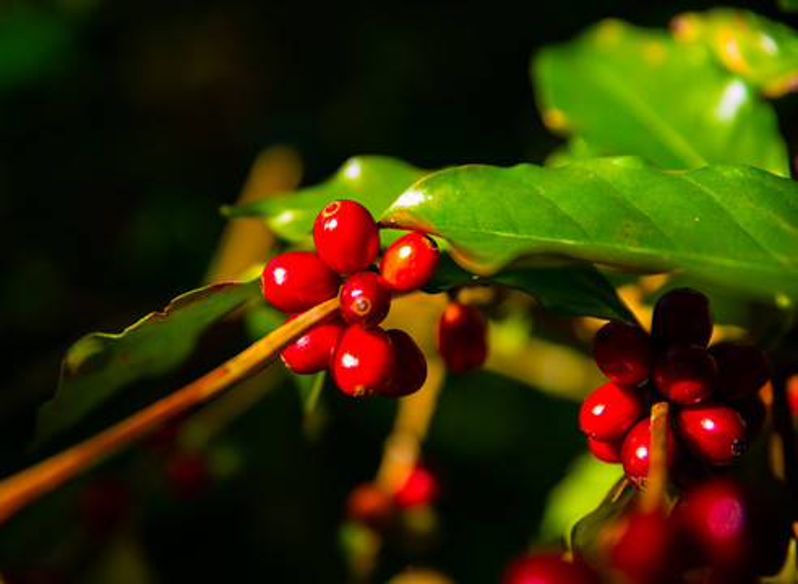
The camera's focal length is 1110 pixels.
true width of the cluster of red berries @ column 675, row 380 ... 3.4 cm
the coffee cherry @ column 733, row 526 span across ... 1.3 cm
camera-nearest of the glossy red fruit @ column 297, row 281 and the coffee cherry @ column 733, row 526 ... the coffee cherry
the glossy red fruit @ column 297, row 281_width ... 1.3 cm
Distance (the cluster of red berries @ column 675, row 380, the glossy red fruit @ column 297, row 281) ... 6.5 cm
